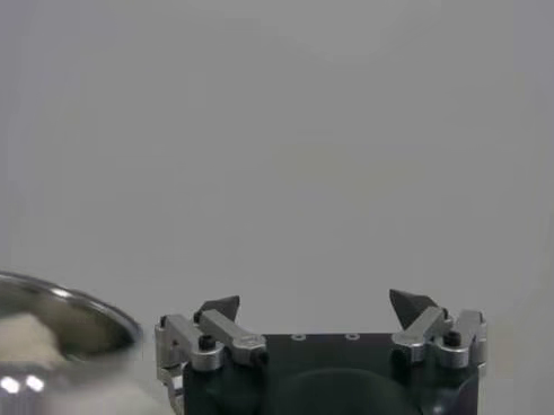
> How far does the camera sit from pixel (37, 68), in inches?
Pixel (37, 68) lies at roughly 26.9 inches from the camera.
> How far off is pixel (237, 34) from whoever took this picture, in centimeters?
In camera coordinates, pixel (237, 34) has a depth of 64.5 centimeters.
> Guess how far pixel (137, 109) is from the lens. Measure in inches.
Pixel (137, 109) appears at a camera distance of 26.0 inches.
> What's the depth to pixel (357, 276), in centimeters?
Pixel (357, 276) is at a depth of 58.2 centimeters.
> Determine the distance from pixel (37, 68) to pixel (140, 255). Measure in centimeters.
The direct distance between pixel (37, 68) and pixel (140, 255) works out to 38.1 centimeters.
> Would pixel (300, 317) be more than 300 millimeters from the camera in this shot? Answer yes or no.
yes
